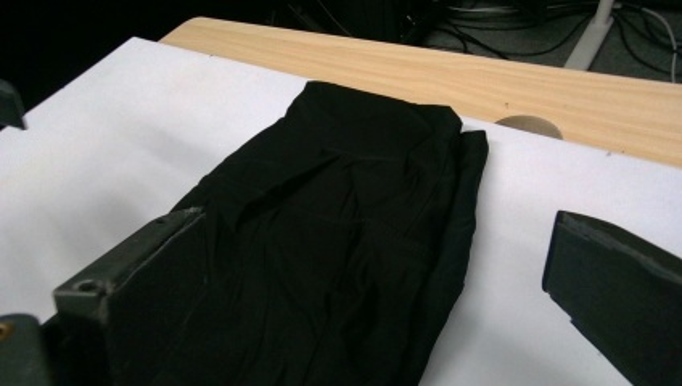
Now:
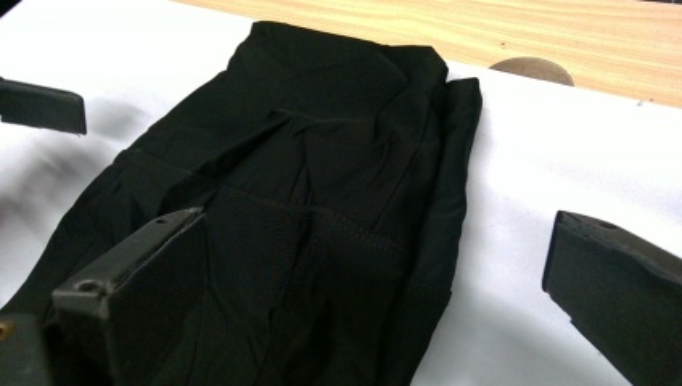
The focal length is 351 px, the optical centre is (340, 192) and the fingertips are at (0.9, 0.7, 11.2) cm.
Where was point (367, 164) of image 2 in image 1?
[400, 191]
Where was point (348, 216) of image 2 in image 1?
[388, 225]
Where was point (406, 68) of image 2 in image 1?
[430, 121]
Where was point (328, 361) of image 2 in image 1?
[373, 326]
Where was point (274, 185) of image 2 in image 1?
[327, 205]
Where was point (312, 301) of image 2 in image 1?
[362, 284]
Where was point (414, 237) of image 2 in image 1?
[436, 243]
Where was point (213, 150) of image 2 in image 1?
[279, 176]
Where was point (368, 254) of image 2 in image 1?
[403, 252]
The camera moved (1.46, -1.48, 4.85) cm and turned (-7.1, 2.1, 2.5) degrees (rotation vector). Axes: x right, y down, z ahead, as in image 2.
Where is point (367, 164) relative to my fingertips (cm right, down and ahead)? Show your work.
Match in image 1: (400, 191)
Lens distortion: small
Corrected for the turn = (400, 191) rotated by (7.1, -2.1, -2.5) degrees = (386, 145)
Disparity in x = 386 - 367 = 19 px
Pixels from centre = 386 - 340 = 46 px
Depth = (focal length · move right - pixels from centre · move ahead) / disparity = (351 · 1.46 - 46 · 4.85) / 19 = (512.46 - 223.1) / 19 = 289.36 / 19 = 15.2 cm
Right of the camera = (x - centre x) · depth / focal length = (367 - 340) · 15.2 / 351 = 1.2 cm
Down from the camera = (y - centre y) · depth / focal length = (164 - 192) · 15.2 / 351 = -1.2 cm
From the fingertips = (right, down, depth) - fingertips = (1.2, -1.2, 15.2) - (0.9, 0.7, 11.2) = (0.3, -1.9, 4.0) cm
Would the fingertips close on that exact spot? no
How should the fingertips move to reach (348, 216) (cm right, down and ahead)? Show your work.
Match in image 1: (388, 225)
Lens distortion: small
Corrected for the turn = (388, 225) rotated by (7.1, -2.1, -2.5) degrees = (375, 180)
Disparity in y = 180 - 216 = -36 px
Pixels from centre = 180 - 192 = -12 px
Depth = (focal length · move down - pixels from centre · move ahead) / disparity = (351 · (-1.48) - (-12) · 4.85) / (-36) = (-519.48 - (-58.2)) / (-36) = -461.28 / (-36) = 12.8 cm
Right of the camera = (x - centre x) · depth / focal length = (348 - 340) · 12.8 / 351 = 0.3 cm
Down from the camera = (y - centre y) · depth / focal length = (216 - 192) · 12.8 / 351 = 0.9 cm
From the fingertips = (right, down, depth) - fingertips = (0.3, 0.9, 12.8) - (0.9, 0.7, 11.2) = (-0.6, 0.2, 1.6) cm
Would the fingertips close on that exact spot? maybe
